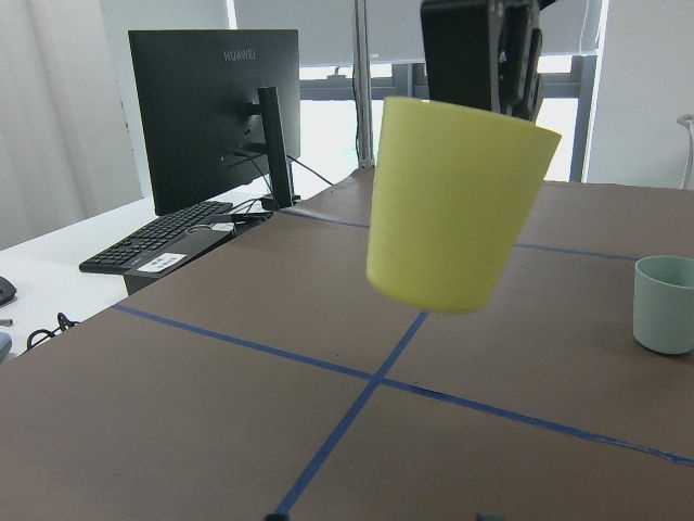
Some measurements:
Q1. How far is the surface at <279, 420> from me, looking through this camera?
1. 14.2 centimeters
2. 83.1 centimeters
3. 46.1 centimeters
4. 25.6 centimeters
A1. 3.

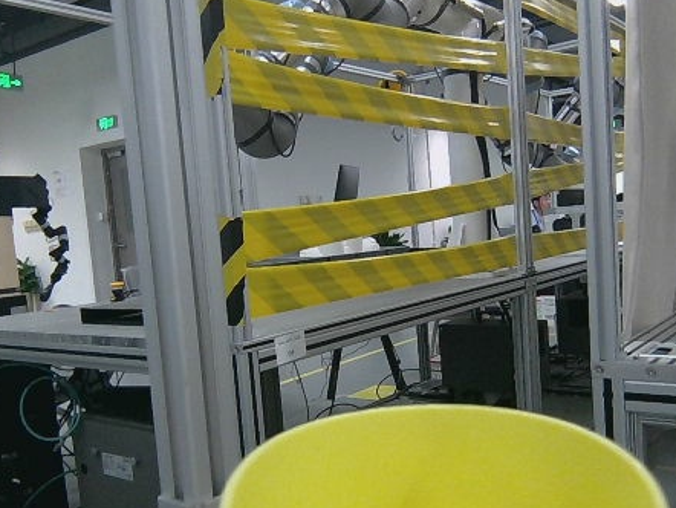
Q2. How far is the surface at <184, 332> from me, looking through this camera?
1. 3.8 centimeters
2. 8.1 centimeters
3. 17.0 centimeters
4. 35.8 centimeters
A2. 4.

